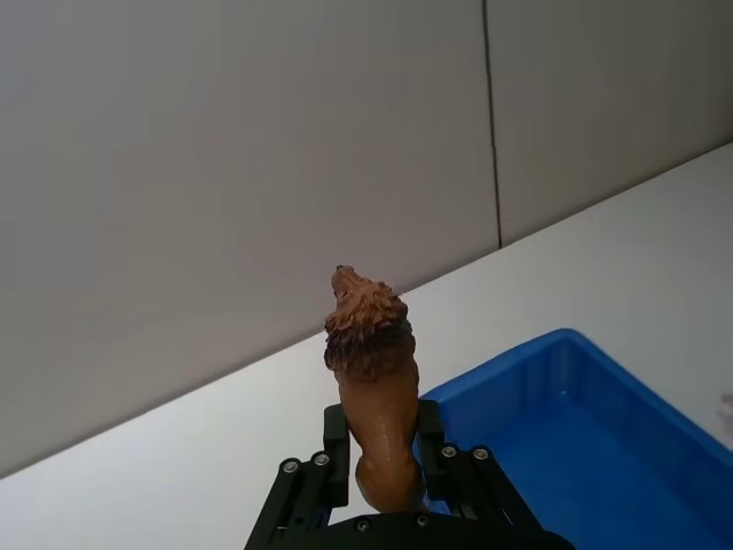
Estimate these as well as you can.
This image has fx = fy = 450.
Who is nearer to the camera, point (x=373, y=118) or point (x=623, y=479)?
point (x=623, y=479)

Looking at this photo, what's the depth of point (x=223, y=154), in cm?
38.5

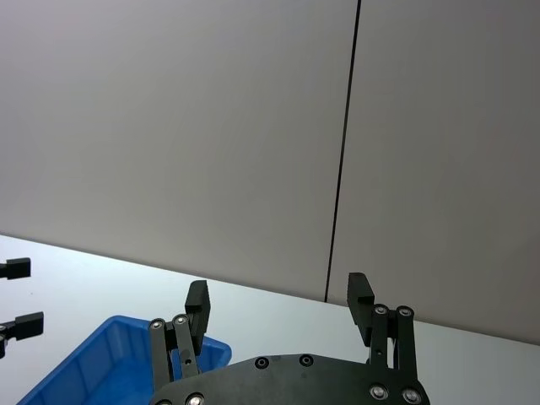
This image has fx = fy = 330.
Who is nearer to the camera, point (x=275, y=220) or point (x=288, y=376)?
point (x=288, y=376)

Looking at this photo, what's the depth of point (x=132, y=314), in cm?
54.2

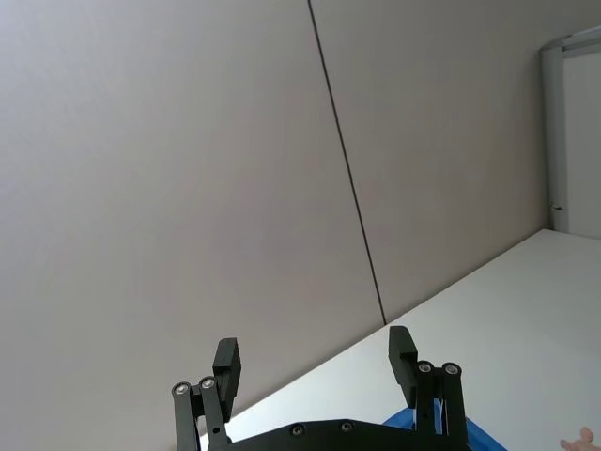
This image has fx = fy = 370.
Who is nearer to the camera, point (x=137, y=130) or point (x=569, y=87)?
point (x=137, y=130)

Looking at this photo, what's the depth of point (x=286, y=261), in cm?
51.1

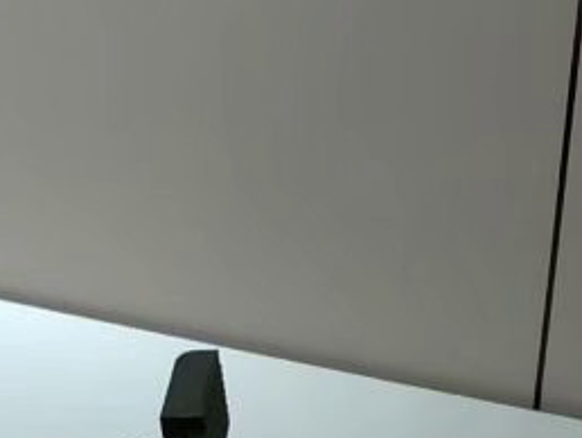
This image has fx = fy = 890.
Who is nearer to the camera, point (x=325, y=398) or point (x=513, y=127)?
point (x=513, y=127)

Looking at this photo, what's the depth of point (x=501, y=39), in cm?
48.8

